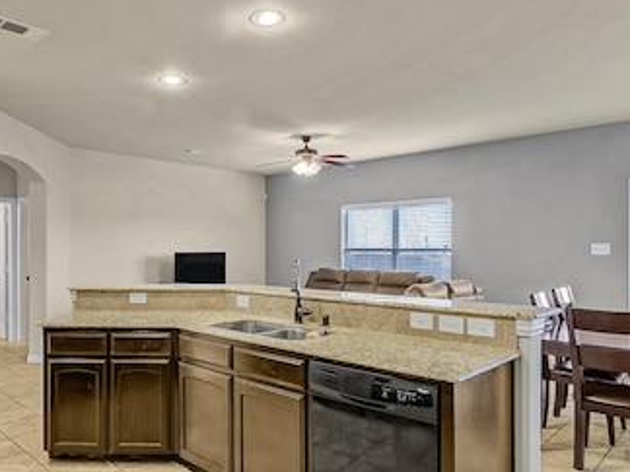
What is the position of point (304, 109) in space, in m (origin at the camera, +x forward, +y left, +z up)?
(5.03, 0.15, 1.20)

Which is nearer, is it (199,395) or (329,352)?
(329,352)

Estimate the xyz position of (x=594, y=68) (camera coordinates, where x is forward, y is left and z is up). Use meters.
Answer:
(4.17, -1.98, 1.21)

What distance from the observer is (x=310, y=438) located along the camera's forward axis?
2.41 m

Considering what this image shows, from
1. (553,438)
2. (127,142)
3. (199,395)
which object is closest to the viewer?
(199,395)

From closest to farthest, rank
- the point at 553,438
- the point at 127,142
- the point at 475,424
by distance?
the point at 475,424, the point at 553,438, the point at 127,142

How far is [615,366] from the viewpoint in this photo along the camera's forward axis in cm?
318

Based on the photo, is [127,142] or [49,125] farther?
[127,142]

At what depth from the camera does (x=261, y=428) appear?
2.61 metres

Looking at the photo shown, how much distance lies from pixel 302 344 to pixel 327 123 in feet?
11.5

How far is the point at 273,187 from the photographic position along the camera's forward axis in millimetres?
9398

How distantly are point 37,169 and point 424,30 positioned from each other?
172 inches

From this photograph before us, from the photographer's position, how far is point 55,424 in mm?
2988

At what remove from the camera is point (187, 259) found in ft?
25.1

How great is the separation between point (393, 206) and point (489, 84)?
356 centimetres

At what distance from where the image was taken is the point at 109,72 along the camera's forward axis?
3.79 meters

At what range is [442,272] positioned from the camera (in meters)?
7.50

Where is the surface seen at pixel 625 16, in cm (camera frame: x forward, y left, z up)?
(325, -170, 122)

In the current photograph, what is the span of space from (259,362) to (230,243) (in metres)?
6.31

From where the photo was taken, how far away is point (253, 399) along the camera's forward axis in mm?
2638

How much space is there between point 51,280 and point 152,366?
12.0ft

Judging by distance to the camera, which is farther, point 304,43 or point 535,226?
point 535,226

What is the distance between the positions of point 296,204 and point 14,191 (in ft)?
14.7
